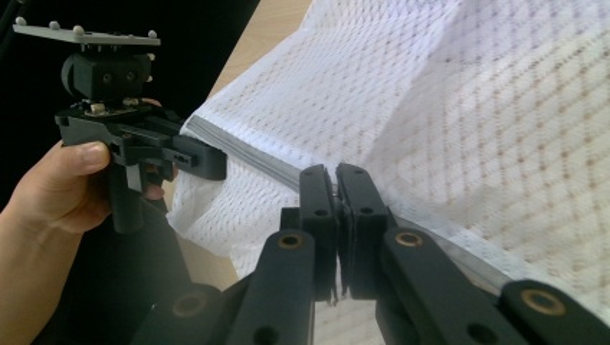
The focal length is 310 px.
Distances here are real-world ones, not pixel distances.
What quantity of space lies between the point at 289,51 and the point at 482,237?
0.175 m

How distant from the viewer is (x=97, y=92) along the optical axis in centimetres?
19.4

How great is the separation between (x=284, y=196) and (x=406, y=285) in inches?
3.77

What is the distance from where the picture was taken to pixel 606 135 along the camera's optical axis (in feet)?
0.339

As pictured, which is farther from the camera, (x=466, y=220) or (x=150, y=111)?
(x=150, y=111)

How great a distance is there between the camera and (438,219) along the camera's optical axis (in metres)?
0.096

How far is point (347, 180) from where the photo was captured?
9.3 cm

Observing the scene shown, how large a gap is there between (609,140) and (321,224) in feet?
0.339

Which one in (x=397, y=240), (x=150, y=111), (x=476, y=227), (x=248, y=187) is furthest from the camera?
(x=150, y=111)

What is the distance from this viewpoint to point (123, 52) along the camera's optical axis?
0.211m

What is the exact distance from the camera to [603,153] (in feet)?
0.338

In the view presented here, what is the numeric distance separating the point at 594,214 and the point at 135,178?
0.706ft

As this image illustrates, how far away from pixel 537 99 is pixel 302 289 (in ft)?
0.386

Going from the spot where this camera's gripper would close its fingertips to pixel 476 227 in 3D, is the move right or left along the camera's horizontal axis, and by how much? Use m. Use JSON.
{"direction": "right", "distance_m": 0.043}

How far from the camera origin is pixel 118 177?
21.7cm

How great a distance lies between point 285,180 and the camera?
0.144m

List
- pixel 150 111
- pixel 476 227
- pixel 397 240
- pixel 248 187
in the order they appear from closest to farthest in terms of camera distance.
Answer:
pixel 397 240 < pixel 476 227 < pixel 248 187 < pixel 150 111

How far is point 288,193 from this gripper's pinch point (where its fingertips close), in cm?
3.6

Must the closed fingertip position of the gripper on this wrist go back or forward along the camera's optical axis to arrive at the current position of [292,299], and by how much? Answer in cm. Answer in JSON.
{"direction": "back", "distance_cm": 6.0}

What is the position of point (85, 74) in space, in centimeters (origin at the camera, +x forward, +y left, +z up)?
(18.9, 13.4, 6.0)

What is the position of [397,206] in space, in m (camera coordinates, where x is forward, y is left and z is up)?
(0.100, -0.030, -0.011)

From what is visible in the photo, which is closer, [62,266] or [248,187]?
[248,187]

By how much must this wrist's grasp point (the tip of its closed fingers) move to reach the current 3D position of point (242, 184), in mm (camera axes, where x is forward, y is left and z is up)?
(54, 42, 0)

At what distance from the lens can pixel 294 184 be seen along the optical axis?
13.8 centimetres

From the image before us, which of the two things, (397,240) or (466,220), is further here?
(466,220)

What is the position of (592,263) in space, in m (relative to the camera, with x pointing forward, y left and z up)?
(0.083, -0.076, -0.024)

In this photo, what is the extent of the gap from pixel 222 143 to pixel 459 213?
0.401ft
